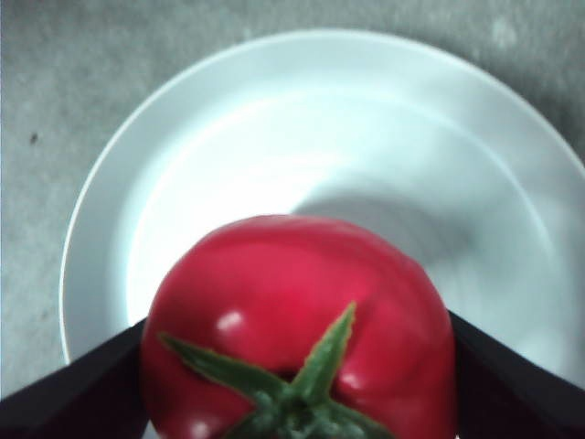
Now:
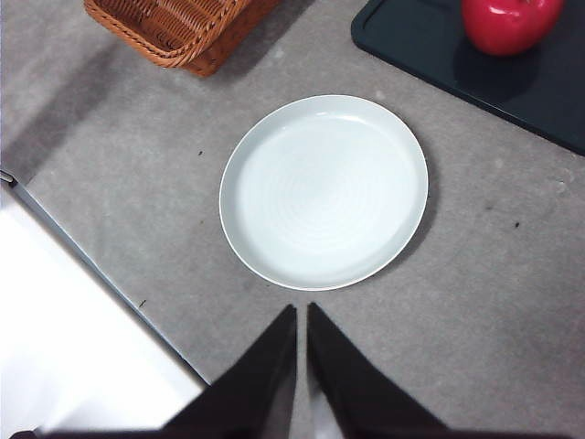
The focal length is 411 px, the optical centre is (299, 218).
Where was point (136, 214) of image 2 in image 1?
out of view
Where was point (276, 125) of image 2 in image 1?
[205, 100]
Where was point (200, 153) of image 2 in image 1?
[33, 137]
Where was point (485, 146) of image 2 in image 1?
out of view
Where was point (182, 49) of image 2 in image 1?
out of view
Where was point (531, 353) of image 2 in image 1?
out of view
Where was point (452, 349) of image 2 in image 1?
out of view
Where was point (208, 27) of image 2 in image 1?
out of view
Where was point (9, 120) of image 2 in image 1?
out of view
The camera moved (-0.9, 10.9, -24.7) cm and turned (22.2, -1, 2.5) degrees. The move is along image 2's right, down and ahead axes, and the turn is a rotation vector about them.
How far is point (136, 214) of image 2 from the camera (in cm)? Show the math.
In image 1: out of view, so can't triangulate
Estimated depth ~ 42.0 cm
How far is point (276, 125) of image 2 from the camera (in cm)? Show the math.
In image 1: (205, 100)
Lens distortion: small
Without the rotation = (205, 100) rotated by (-22.2, 1, -2.5) degrees = (214, 266)
Disparity in y = 266 - 125 = 141 px
Pixels from centre = 266 - 218 = 48 px
Depth = (focal length * move down - pixels from centre * move ahead) / disparity = (411 * 10.9 - 48 * (-24.7)) / 141 = (4479.9 - (-1185.6)) / 141 = 5665.5 / 141 = 40.2 cm
